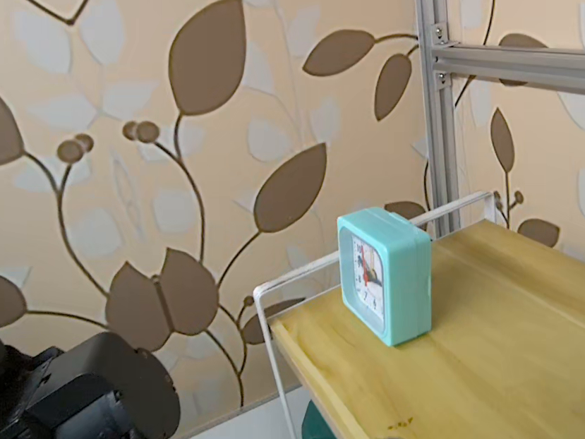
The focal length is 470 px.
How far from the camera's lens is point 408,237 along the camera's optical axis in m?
0.258

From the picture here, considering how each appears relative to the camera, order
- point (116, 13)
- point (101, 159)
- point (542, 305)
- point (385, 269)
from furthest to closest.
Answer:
point (101, 159) → point (116, 13) → point (542, 305) → point (385, 269)

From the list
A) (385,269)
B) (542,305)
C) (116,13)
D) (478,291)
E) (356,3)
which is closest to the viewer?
(385,269)

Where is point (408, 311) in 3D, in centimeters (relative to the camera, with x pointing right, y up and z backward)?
(6.7, -4.8, -26.6)

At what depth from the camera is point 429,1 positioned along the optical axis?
26.22 inches

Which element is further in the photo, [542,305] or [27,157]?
[27,157]

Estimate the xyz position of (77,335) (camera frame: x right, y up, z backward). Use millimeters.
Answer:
(-287, -146, -675)

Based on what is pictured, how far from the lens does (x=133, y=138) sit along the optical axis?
620 mm

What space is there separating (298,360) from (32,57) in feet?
1.554

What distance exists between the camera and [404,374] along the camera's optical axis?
0.256 meters

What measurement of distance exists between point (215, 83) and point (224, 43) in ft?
0.162

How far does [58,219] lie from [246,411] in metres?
0.397

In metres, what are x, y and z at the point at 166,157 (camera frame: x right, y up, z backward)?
(-0.162, 0.077, -0.639)

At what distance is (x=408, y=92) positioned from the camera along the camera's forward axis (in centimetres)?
72.3

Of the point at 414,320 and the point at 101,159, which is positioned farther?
the point at 101,159

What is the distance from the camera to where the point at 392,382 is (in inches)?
9.97

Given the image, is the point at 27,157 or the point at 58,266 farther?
the point at 58,266

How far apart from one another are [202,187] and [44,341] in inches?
11.10

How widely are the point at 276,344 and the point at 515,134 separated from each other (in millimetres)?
457

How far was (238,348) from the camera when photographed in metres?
0.762

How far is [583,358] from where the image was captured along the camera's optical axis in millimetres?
236

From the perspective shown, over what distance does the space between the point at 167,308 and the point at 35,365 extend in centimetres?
39.7

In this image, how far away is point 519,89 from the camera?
1.890ft
